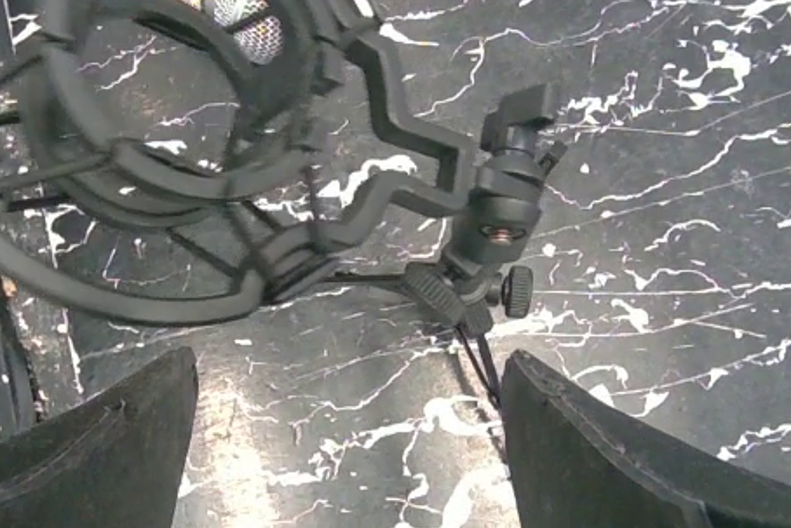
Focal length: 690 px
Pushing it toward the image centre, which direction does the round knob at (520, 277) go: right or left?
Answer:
Left
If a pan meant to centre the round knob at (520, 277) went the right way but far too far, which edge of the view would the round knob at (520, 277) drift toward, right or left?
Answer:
Left
